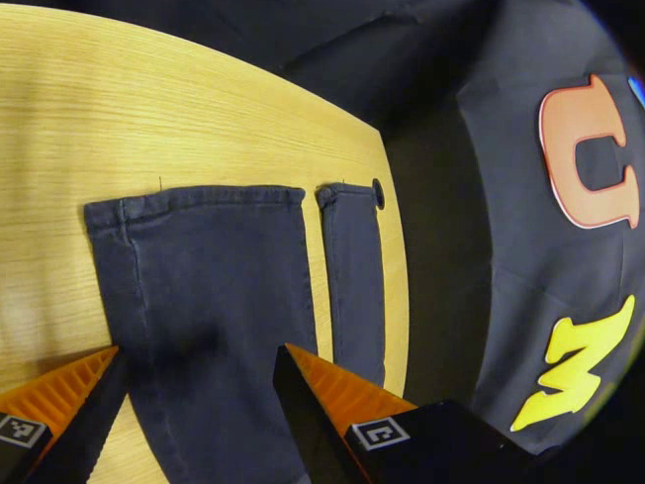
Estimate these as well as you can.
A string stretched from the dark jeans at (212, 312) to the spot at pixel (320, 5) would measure 59.7 cm.
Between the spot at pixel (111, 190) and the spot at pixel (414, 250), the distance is 59.8 cm.
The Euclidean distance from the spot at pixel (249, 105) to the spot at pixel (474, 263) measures 51.2 cm.
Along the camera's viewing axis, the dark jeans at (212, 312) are 18.3 cm out.
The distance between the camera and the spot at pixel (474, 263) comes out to 56.6 cm.
